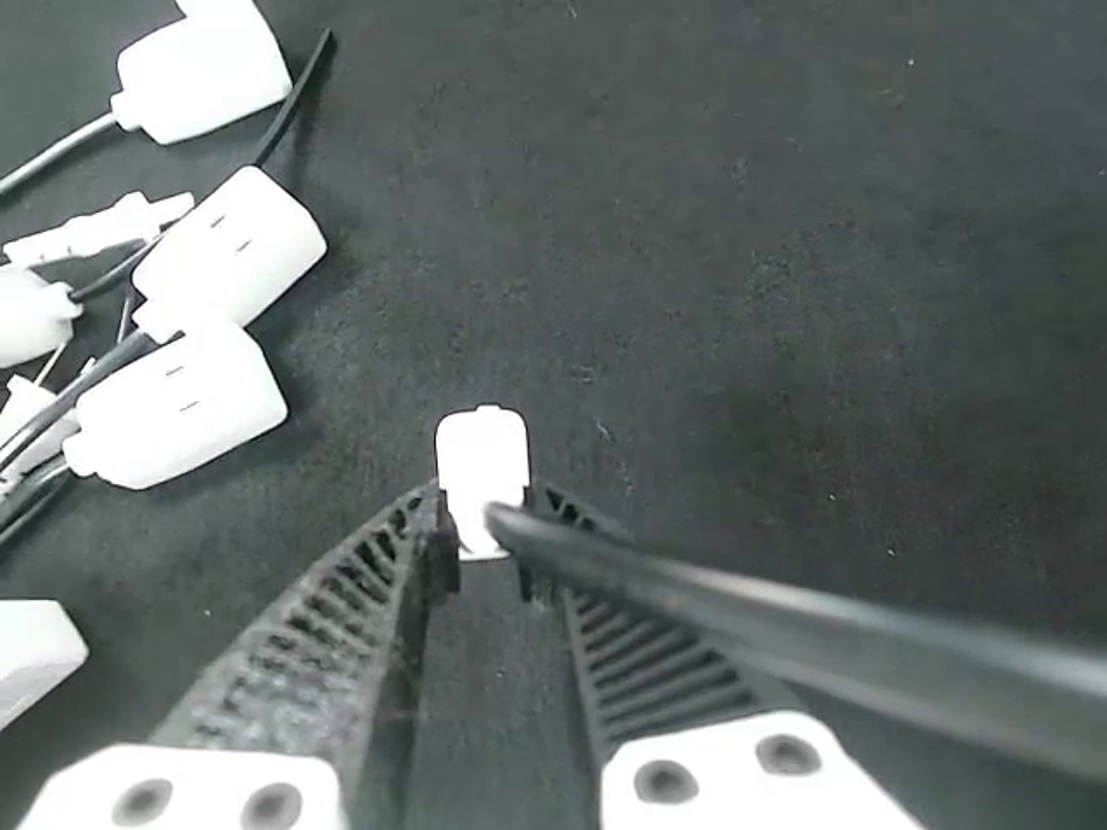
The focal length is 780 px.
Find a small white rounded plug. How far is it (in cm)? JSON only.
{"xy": [483, 452], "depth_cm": 13.3}
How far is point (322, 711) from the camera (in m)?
0.08
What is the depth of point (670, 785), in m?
0.08
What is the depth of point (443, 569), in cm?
12.1
